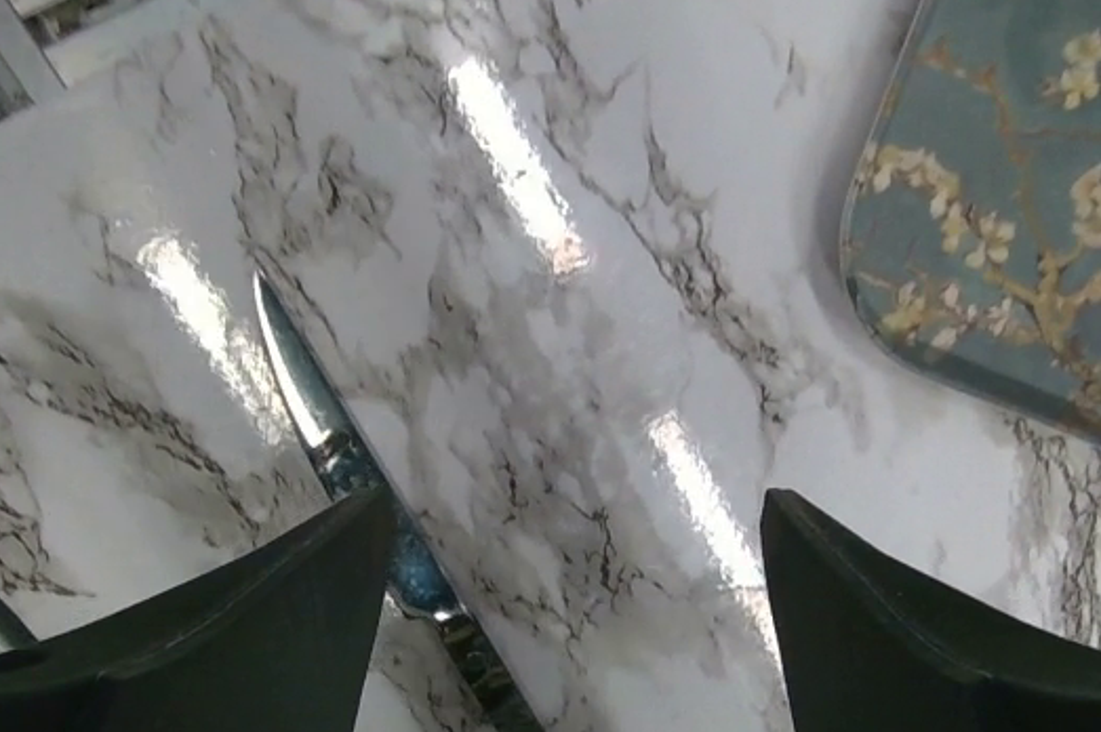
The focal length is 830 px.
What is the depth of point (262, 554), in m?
0.110
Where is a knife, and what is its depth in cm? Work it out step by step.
Location: (339, 455)
Endpoints: (397, 603), (443, 574)
Apparent span = √((443 − 397)² + (603 − 574)²) = 54 px
Physical span ≈ 1.7 cm
Distance = focal length × physical span / apparent span = 830 × 1.7 / 54 = 26.1 cm
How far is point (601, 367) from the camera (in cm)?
25.5
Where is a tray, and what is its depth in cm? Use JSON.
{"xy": [1059, 224], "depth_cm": 27.3}
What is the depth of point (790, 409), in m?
0.272
